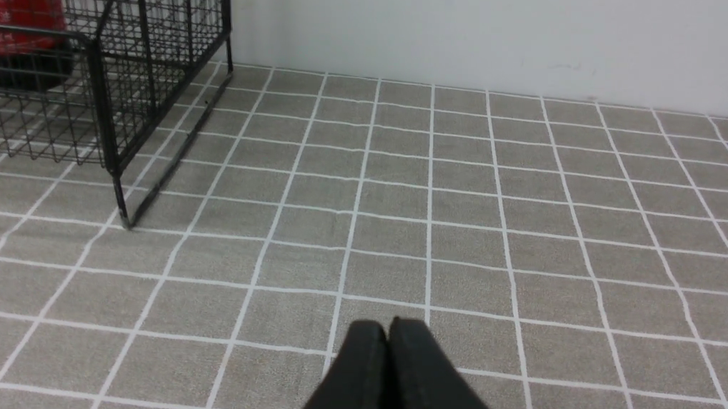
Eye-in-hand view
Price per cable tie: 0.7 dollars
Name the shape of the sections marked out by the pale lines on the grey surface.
They are four-sided, like squares or rectangles in a grid.
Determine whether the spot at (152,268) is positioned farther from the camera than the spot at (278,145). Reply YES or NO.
NO
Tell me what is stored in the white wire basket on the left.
The wire basket on the left is black, not white, and it has something red and black in it.
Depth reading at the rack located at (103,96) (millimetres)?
339 mm
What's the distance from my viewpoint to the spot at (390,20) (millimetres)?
563 mm
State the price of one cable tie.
0.7 dollars
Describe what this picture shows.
A grey surface with a grid of pale lines runs up to a white wall, with a black wire rack holding something red at the upper left and dark gripper tips at the bottom.
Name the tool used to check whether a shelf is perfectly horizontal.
A spirit level
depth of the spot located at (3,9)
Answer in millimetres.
397 mm
